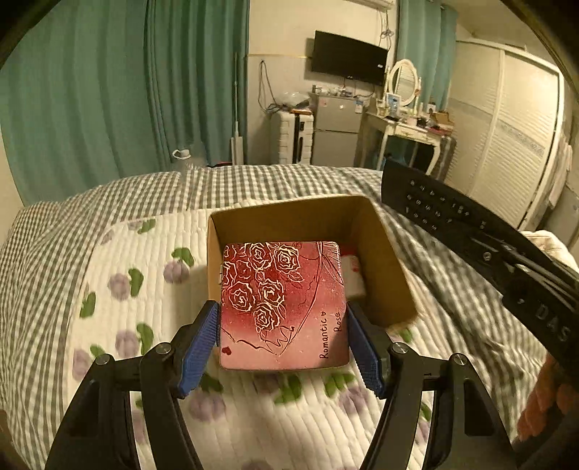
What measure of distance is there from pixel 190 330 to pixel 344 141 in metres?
1.958

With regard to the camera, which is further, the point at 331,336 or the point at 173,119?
the point at 173,119

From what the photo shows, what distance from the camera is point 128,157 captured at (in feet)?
4.175

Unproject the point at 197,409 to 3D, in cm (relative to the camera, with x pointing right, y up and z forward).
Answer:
(-9.9, -19.2, 19.8)

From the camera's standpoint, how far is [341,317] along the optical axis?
103 mm

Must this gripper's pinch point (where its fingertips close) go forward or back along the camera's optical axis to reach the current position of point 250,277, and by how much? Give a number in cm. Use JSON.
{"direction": "back", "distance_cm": 1.9}

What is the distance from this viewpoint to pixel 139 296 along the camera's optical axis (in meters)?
0.285

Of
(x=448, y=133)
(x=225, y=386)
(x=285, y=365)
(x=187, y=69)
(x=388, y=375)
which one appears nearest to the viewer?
(x=388, y=375)

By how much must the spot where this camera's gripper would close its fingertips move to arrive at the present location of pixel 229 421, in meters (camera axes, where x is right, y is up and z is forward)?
(-0.059, -0.166, 0.063)

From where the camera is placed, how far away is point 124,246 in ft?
1.083

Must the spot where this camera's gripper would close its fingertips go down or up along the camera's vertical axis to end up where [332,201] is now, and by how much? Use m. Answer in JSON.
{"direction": "up", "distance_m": 0.096}

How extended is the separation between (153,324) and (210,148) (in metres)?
2.044

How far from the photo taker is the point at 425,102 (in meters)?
1.630

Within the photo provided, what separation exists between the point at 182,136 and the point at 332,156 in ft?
4.686

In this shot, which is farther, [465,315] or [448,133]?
[448,133]

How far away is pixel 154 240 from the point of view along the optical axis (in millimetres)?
355

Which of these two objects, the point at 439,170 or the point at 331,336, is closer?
the point at 331,336

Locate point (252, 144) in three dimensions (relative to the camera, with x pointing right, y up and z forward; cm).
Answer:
(-27.9, 100.2, 198.9)

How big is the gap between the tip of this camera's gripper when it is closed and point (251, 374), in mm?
181

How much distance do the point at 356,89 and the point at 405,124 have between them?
0.574 meters

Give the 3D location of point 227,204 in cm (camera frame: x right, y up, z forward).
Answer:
(-10.8, 8.8, 43.9)

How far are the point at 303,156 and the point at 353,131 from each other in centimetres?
50.0

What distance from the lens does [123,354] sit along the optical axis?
8.65 inches

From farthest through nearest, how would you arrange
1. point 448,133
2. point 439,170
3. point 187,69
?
1. point 439,170
2. point 448,133
3. point 187,69

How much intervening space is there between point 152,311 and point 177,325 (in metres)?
0.047

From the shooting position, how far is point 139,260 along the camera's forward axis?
323mm

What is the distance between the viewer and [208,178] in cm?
50.1
